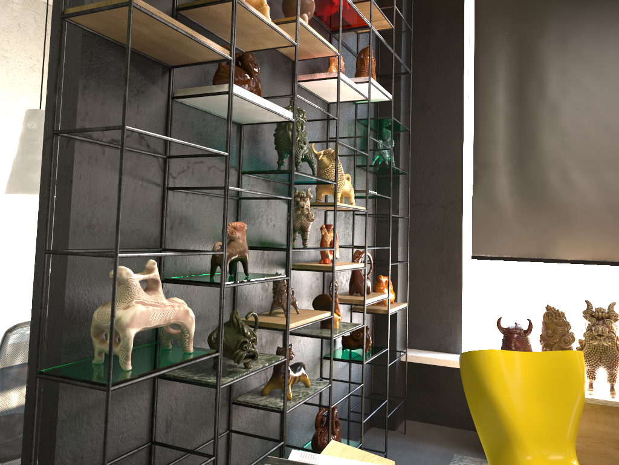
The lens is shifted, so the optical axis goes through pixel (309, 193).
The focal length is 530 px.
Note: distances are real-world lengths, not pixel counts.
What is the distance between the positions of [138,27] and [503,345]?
9.67 ft

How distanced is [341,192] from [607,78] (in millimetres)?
2299

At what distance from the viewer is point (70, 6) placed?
1.65 meters

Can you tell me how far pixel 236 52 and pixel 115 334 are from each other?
1.37 m

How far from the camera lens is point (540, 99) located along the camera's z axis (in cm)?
405

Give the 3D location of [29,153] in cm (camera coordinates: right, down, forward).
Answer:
(-80, -11, 153)

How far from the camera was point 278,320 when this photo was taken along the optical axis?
7.76 feet

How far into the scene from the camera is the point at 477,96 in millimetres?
4279

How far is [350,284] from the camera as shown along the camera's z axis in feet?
11.0

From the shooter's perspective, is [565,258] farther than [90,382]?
Yes

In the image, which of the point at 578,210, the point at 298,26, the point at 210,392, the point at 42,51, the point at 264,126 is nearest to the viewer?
the point at 42,51

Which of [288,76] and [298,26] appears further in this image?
[288,76]

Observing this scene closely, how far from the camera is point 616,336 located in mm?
3228

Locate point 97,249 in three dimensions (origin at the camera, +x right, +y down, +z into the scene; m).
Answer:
(-0.66, 0.17, 1.66)

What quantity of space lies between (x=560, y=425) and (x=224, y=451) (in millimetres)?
1670

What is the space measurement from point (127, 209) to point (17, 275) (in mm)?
399

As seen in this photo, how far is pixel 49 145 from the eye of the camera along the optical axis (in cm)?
159

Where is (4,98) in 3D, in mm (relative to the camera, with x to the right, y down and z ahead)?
(-831, -258, 1457)

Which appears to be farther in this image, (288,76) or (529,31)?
(529,31)

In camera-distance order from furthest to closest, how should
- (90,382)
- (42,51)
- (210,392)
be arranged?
(210,392), (42,51), (90,382)

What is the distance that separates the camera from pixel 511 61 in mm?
4198

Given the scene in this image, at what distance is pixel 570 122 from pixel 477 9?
1.17 meters

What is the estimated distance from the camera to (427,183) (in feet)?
14.4
